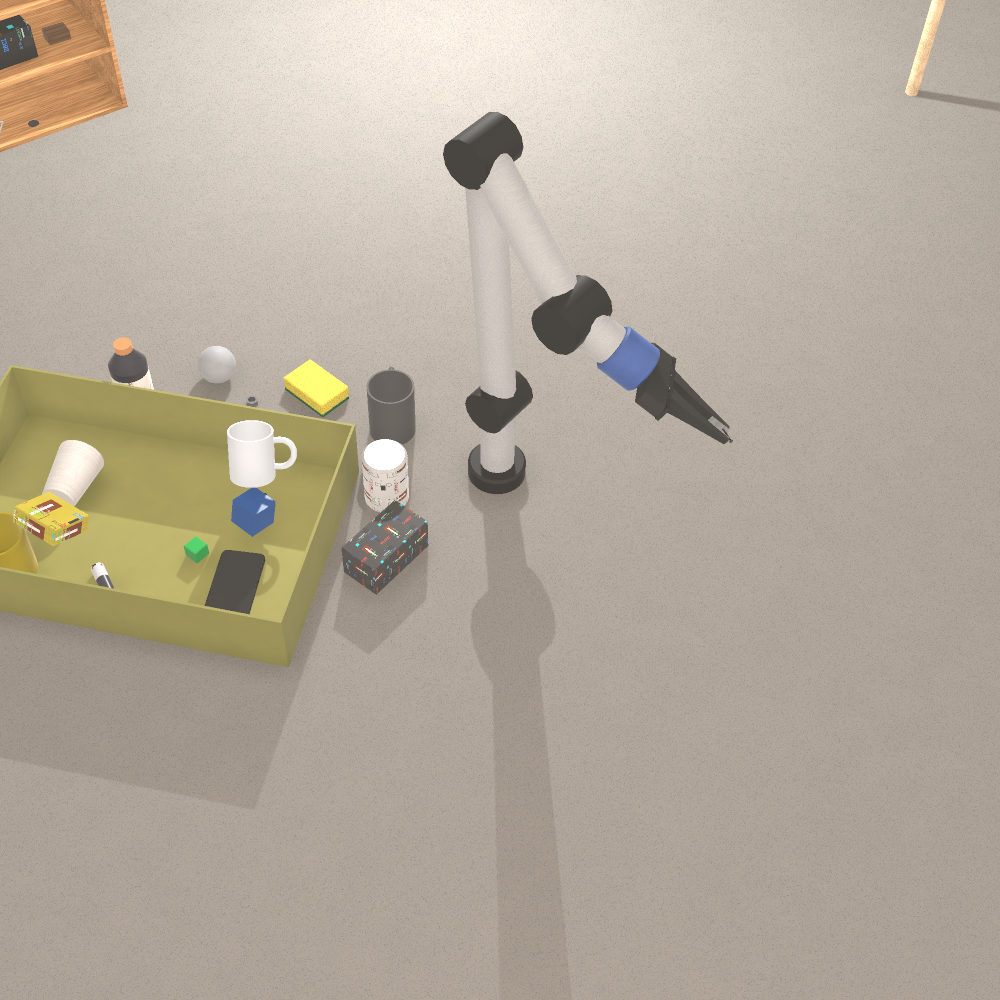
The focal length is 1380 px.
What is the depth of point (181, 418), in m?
2.326
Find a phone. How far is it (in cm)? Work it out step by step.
Pixel: (236, 581)
Opposite edges: (215, 574), (257, 586)
Size in pixels = √((257 - 215)² + (586 - 574)²) = 44 px
Actual size ≈ 7.0 cm
Depth = focal length · actual size / size in pixels = 1380 · 7.0 / 44 = 219.5 cm
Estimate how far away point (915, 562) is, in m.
2.252
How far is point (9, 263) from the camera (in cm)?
265.5
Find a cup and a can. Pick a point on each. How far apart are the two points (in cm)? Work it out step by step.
Cup: pixel (73, 470), depth ≈ 224.0 cm
Can: pixel (385, 474), depth ≈ 220.7 cm
Difference across the image ≈ 51.1 cm
Depth difference = 224.0 - 220.7 = 3.3 cm
Total distance = √(difference across the image² + depth difference²) = √(51.1² + 3.3²) = 51.2 cm
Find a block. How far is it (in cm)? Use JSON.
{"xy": [196, 549], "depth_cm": 219.6}
